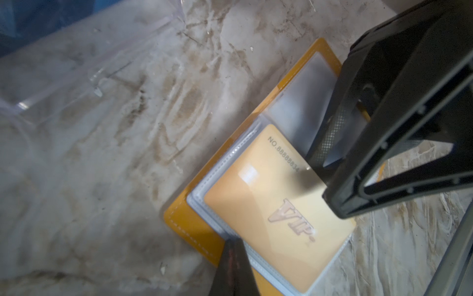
Operator: How wide is the beige credit card from the gripper's point of view? I need it in cm.
Robot: 5.4 cm.
Operator: Please estimate the real-world length of the beige credit card, taking its longest visible dimension. I need it in cm.
Robot: 8.2 cm.
